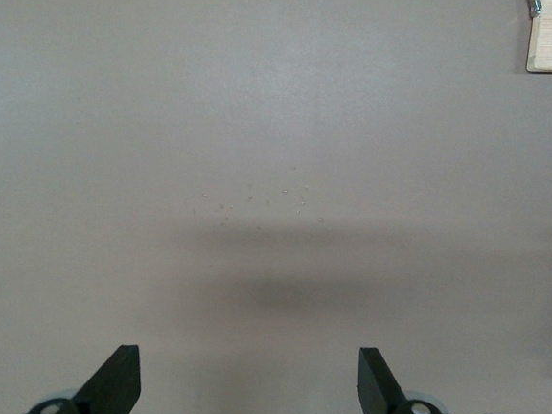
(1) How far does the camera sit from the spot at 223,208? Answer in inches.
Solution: about 20.2 inches
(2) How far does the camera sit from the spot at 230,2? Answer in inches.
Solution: about 18.6 inches
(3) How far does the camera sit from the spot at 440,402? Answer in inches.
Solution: about 20.5 inches
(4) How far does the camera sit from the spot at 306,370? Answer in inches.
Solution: about 21.3 inches
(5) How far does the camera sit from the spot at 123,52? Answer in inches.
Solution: about 19.4 inches
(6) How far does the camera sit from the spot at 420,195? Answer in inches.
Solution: about 19.3 inches
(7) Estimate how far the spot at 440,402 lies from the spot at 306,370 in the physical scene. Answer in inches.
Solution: about 7.7 inches
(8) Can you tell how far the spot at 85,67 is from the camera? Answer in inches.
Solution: about 19.7 inches
